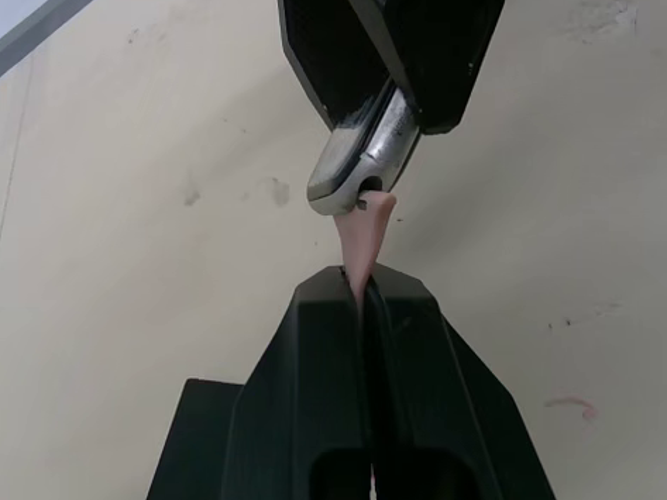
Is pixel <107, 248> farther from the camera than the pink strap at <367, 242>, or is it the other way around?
pixel <107, 248>
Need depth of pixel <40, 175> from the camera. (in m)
about 0.377 m
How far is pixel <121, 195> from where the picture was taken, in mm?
about 304 mm
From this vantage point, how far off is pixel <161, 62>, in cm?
about 37.2 cm
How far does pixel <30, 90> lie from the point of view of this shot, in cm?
about 48.4 cm
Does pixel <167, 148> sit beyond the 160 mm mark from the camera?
yes
